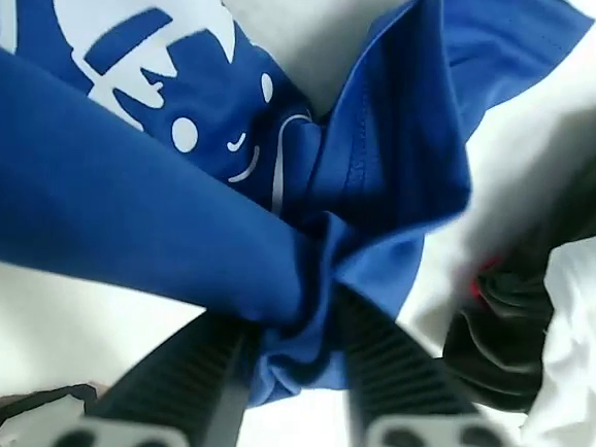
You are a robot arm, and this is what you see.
The point at (256, 341) or the point at (424, 301): which one is farther away from the camera? -> the point at (424, 301)
Which sits closer to the camera, the point at (361, 68) or the point at (432, 300), in this frame? -> the point at (361, 68)
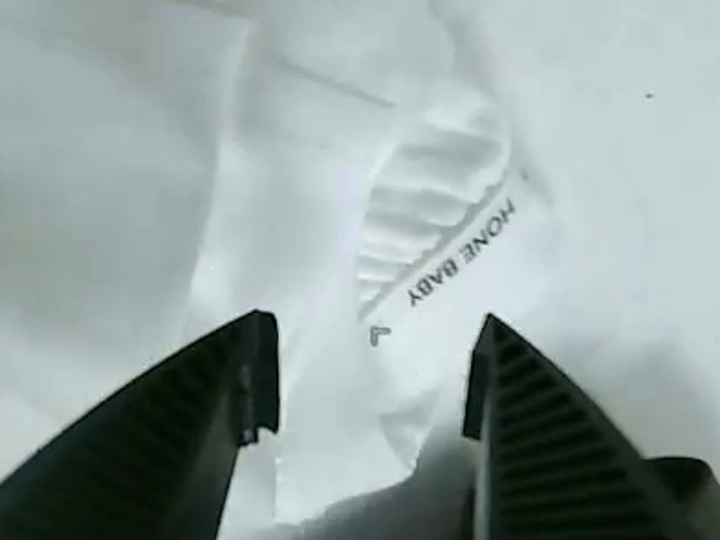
The point at (272, 330) or the point at (469, 112): which one is farther away from the camera? -> the point at (469, 112)
Which sits closer to the camera, the point at (354, 231) or the point at (160, 388), in this frame? -> the point at (160, 388)
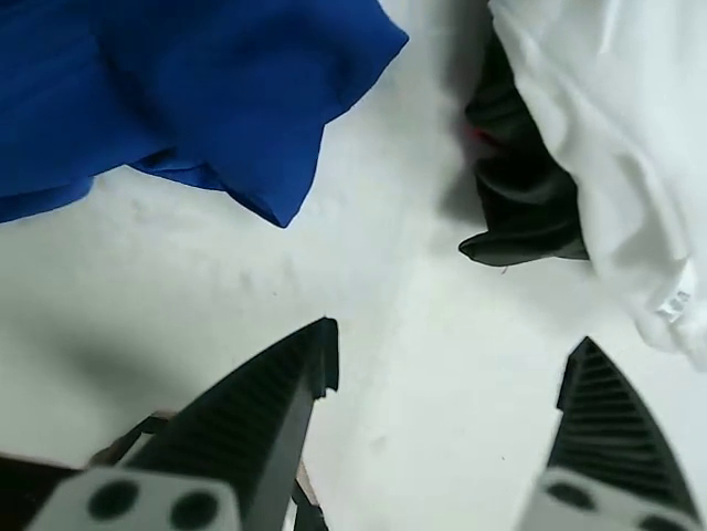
The point at (139, 259) or the point at (212, 154): which one is farther away from the camera? -> the point at (139, 259)
Which sits closer to the camera, the point at (418, 231) or the point at (663, 123), in this frame? -> the point at (663, 123)
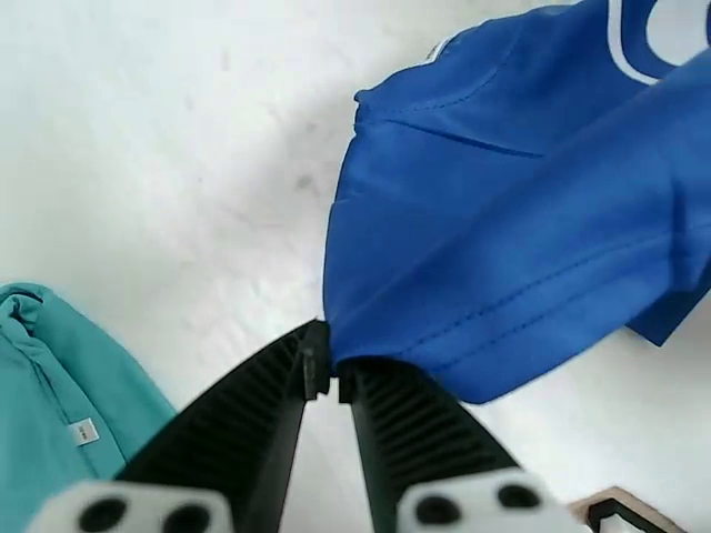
The point at (664, 364) or the point at (104, 300): which one is farther away from the camera? -> the point at (104, 300)
